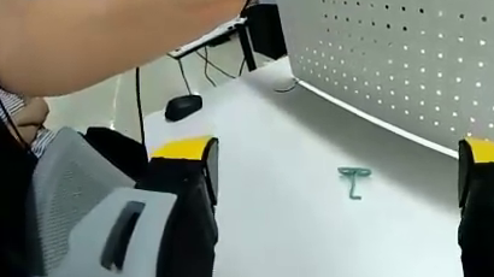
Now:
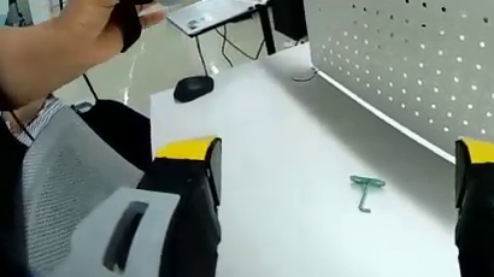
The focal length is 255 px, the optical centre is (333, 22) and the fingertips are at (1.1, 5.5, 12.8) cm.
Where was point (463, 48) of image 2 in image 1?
[442, 45]
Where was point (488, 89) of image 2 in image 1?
[471, 79]
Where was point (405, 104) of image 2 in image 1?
[394, 105]
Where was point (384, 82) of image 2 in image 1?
[363, 83]
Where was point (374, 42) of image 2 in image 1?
[347, 47]
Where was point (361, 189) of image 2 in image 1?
[349, 180]
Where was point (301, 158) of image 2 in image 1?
[290, 159]
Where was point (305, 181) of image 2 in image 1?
[296, 178]
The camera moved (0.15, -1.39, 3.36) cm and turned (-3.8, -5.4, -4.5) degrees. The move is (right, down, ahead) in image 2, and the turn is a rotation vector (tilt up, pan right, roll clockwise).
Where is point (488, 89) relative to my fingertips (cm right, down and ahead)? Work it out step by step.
Same point in image 1: (471, 79)
Lens distortion: too large to triangulate
Depth by eye: about 22.5 cm
Right of the camera: about 16.3 cm
Down from the camera: about 7.1 cm
Offset = (right, down, depth) - fingertips = (16.3, 7.1, 22.5) - (1.1, 5.5, 12.8) = (15.2, 1.6, 9.7) cm
If I closed now, would that point be between the fingertips? no
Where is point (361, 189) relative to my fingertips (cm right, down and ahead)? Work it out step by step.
Same point in image 1: (349, 180)
Lens distortion: too large to triangulate
Depth by eye: about 26.6 cm
Right of the camera: about 3.5 cm
Down from the camera: about 20.8 cm
Offset = (right, down, depth) - fingertips = (3.5, 20.8, 26.6) - (1.1, 5.5, 12.8) = (2.4, 15.3, 13.8) cm
If I closed now, would that point be between the fingertips? no
